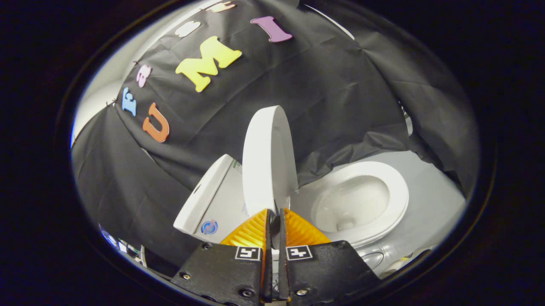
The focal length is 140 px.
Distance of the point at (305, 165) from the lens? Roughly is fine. ~46 inches
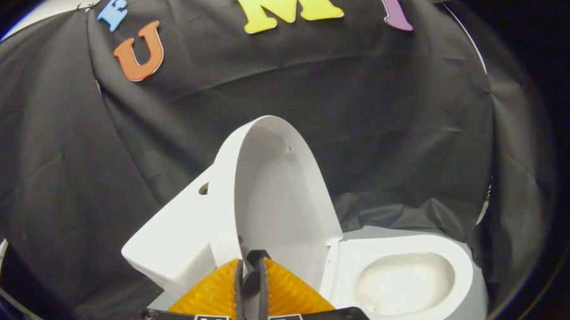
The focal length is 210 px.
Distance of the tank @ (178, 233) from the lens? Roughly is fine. ~8 inches
